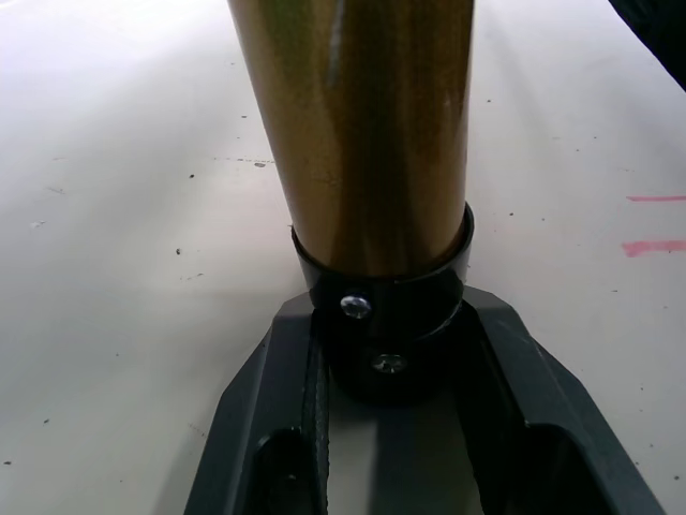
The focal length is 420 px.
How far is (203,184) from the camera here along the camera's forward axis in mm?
145

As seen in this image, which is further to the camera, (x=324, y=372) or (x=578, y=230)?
(x=578, y=230)

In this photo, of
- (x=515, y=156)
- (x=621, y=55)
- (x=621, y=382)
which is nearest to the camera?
(x=621, y=382)

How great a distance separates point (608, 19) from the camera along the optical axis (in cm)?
21.3

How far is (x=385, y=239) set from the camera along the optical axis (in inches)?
2.34

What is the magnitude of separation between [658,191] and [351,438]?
0.12m

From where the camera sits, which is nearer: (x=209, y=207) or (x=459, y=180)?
(x=459, y=180)

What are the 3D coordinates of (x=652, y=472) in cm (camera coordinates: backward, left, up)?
(-7.6, -5.6, -3.9)

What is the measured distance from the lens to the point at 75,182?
152mm

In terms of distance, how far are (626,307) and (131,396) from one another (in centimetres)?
11.6

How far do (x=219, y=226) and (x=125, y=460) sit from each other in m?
0.07

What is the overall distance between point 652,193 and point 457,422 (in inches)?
3.76

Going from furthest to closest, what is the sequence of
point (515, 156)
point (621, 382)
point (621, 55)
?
point (621, 55) → point (515, 156) → point (621, 382)

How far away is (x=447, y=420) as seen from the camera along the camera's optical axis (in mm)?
86

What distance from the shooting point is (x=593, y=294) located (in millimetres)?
102

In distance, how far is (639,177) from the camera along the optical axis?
0.426 ft

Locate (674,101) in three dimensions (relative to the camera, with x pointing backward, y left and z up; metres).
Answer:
(-0.157, -0.125, 0.058)

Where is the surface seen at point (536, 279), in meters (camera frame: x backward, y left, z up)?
(-0.106, -0.049, -0.006)

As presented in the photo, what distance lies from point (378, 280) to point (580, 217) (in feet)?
0.28

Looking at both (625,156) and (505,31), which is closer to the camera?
(625,156)

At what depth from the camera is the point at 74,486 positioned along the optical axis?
0.08 meters

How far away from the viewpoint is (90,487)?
8.2 centimetres
